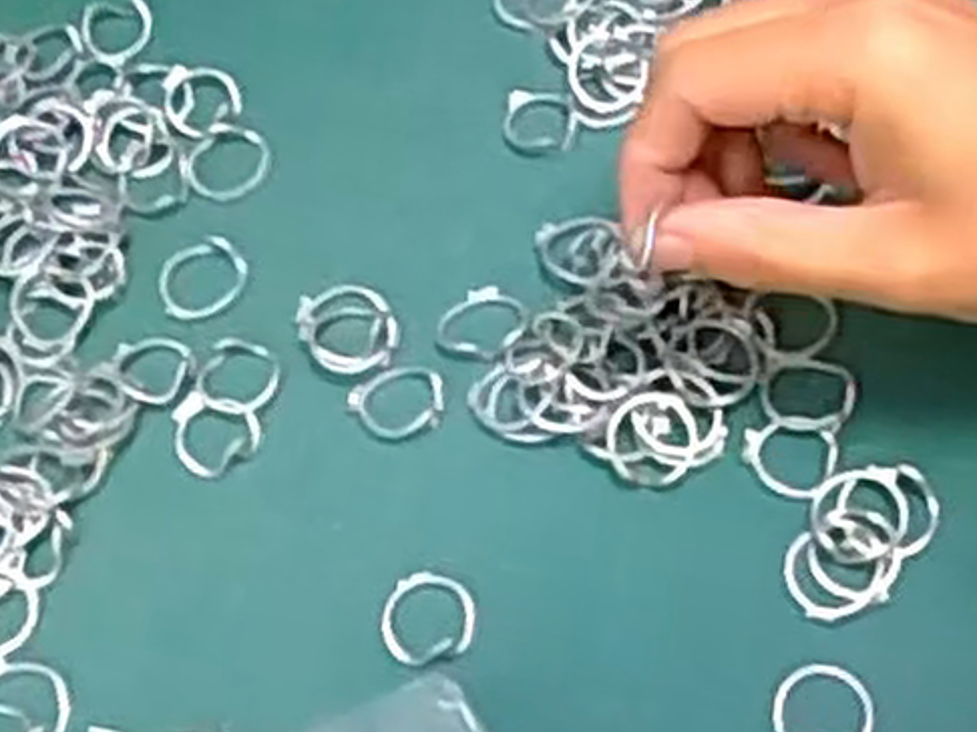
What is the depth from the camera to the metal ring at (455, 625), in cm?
34.8
